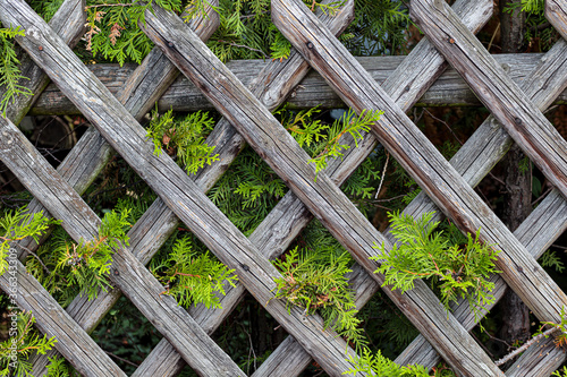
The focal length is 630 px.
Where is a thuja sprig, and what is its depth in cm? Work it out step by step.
Pixel: (438, 262)
Edges: (377, 246), (493, 284)
Apparent size = sqrt((493 - 377)^2 + (284 - 246)^2) = 122 px
True size: about 17.4 cm
Distance from the camera = focal length * true size / apparent size = 630 * 17.4 / 122 = 89.9 cm
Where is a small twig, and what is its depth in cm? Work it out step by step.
Pixel: (525, 346)
Edges: (496, 365), (556, 327)
Apparent size = sqrt((556 - 496)^2 + (365 - 327)^2) = 71 px
True size: about 10.3 cm
Distance from the camera = focal length * true size / apparent size = 630 * 10.3 / 71 = 91.4 cm
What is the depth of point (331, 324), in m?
0.939
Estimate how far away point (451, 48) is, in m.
0.895
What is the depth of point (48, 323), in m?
0.951
